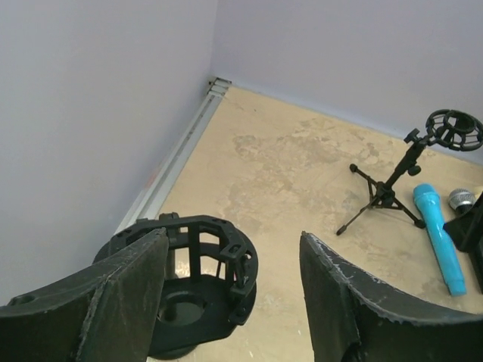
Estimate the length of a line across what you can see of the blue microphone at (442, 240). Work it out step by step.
Real size: about 23.2 cm
Edge pixels: (421, 184), (462, 294)
Size in pixels = sqrt((462 - 421)^2 + (294 - 184)^2) = 117 px
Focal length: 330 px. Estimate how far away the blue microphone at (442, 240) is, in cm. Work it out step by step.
Depth = focal length * real size / size in pixels = 330 * 23.2 / 117 = 65.4 cm
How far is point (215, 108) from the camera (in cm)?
81.5
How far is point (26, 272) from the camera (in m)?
0.39
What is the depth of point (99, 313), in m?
0.08
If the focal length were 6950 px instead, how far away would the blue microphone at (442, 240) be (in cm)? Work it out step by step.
Depth = focal length * real size / size in pixels = 6950 * 23.2 / 117 = 1378.1 cm
